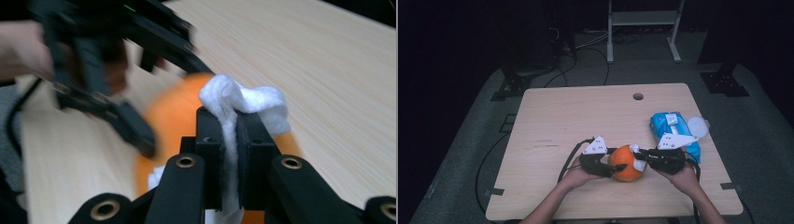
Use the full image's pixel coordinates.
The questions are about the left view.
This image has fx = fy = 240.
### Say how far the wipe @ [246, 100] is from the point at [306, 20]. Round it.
45 centimetres.

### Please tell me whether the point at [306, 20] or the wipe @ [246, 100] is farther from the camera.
The point at [306, 20].

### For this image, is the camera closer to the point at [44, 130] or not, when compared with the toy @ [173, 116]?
No.

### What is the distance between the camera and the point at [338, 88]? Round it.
32 centimetres.

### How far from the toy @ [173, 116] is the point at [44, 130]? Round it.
25 centimetres.

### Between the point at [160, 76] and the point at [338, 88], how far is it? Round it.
25 centimetres.

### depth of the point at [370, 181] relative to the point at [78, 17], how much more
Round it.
8 centimetres.

